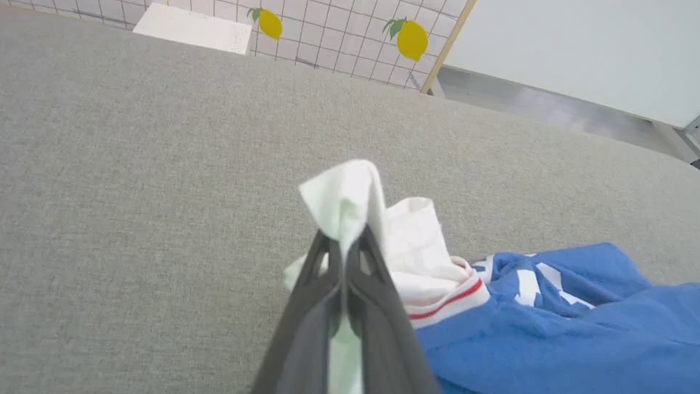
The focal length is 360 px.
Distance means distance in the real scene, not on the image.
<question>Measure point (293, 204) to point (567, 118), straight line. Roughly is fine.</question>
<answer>They're about 137 cm apart.</answer>
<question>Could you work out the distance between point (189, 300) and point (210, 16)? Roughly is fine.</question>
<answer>approx 80 cm</answer>
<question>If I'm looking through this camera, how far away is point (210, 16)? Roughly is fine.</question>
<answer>Maybe 79 cm.</answer>
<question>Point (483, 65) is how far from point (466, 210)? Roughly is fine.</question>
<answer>They're about 101 cm apart.</answer>
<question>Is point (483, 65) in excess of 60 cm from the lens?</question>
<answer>Yep</answer>
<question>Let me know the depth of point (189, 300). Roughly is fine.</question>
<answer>About 19 cm from the camera.</answer>
